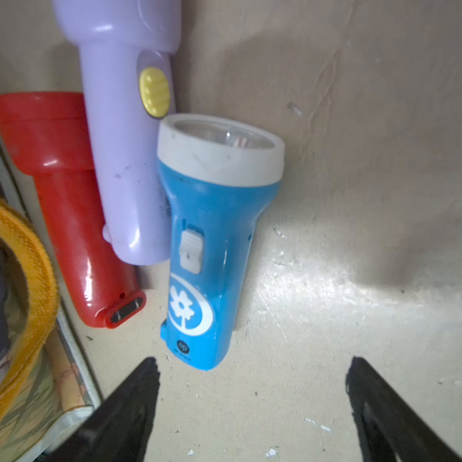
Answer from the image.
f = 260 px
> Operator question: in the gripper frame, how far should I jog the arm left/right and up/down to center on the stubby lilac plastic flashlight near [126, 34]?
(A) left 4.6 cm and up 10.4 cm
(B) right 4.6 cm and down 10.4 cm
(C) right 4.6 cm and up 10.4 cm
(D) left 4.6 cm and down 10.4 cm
(A)
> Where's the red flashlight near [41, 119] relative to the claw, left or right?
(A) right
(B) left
(B)
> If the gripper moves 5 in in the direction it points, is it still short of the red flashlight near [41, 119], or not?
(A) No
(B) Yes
(A)
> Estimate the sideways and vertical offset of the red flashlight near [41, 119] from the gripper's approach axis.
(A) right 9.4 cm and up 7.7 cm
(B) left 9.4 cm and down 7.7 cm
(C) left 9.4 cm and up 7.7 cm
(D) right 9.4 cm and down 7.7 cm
(C)
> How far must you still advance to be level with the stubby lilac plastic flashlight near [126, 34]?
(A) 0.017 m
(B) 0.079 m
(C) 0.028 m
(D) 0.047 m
(D)
